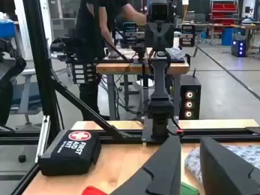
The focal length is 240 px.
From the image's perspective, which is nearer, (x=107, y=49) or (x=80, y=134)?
(x=80, y=134)

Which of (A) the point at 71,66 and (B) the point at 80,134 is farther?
(A) the point at 71,66

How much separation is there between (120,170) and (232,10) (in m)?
6.034

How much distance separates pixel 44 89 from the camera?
0.805m

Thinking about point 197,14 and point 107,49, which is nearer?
point 107,49

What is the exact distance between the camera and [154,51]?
0.589 metres

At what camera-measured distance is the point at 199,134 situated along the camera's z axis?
0.851 metres

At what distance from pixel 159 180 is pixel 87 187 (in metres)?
0.638

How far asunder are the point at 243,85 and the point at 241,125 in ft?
11.936

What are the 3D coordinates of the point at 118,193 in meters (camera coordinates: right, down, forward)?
(-0.003, 0.024, 0.061)

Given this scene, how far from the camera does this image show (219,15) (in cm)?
573.9

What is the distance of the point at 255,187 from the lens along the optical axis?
0.057 meters

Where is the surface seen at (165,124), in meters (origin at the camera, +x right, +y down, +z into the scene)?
(0.124, 0.092, 0.838)

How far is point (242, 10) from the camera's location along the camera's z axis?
571.9 cm

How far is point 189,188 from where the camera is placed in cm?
56.1

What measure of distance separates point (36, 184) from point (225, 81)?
4266 millimetres

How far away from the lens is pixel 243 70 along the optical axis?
4970mm
